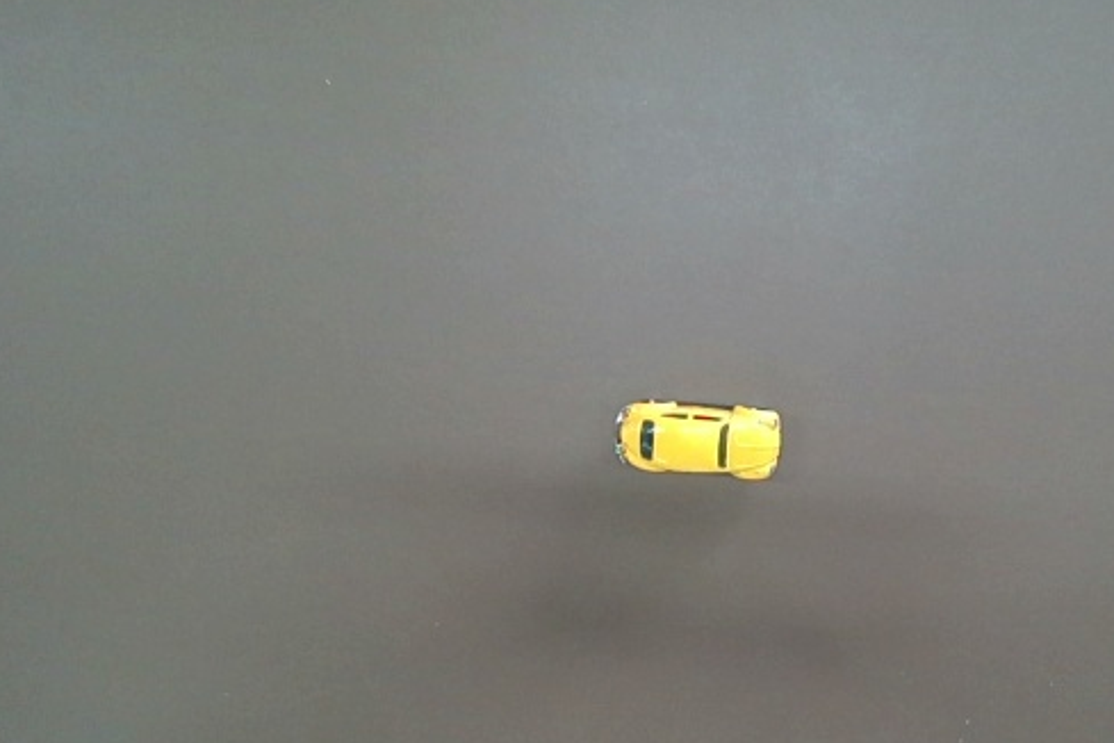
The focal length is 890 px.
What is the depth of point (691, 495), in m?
0.61
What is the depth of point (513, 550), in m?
0.63
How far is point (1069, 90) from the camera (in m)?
0.55
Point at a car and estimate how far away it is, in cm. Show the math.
Location: (698, 441)
Opposite edges: (619, 432), (780, 446)
Size in the image = √((780 - 619)² + (446 - 432)²) = 162 px
True size ≈ 10.6 cm
Depth = focal length · true size / size in the image = 890 · 10.6 / 162 = 58.2 cm
